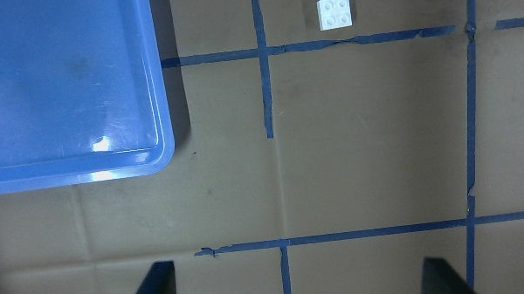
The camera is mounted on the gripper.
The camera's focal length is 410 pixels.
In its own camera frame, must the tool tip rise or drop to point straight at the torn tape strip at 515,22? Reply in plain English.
Camera frame says up.

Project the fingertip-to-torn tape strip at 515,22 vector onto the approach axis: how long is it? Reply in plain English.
Around 31.8 centimeters forward.

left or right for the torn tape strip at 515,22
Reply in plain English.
The torn tape strip at 515,22? right.

